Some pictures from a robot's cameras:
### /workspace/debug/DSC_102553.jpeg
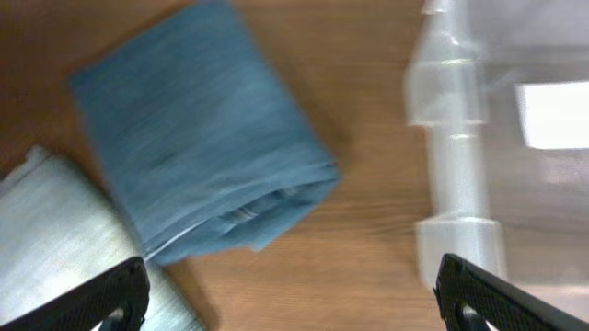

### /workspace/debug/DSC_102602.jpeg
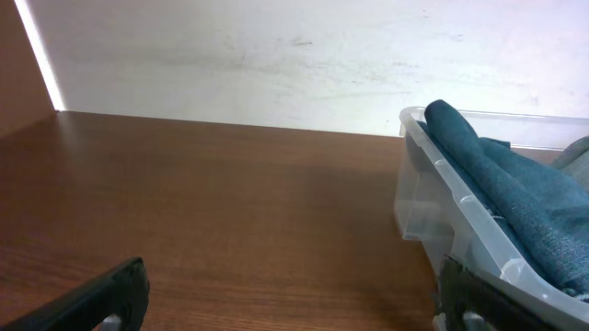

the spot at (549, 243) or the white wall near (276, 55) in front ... The spot at (549, 243)
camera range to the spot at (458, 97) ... 57.7 cm
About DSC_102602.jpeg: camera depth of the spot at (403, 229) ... 36.4 cm
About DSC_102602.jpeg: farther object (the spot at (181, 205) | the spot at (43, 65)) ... The spot at (43, 65)
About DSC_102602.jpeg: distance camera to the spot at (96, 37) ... 57.7 cm
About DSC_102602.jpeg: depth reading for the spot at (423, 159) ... 27.5 cm
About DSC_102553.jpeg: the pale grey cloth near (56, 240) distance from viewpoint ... 28.0 cm
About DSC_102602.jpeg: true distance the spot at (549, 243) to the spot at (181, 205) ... 36.9 cm
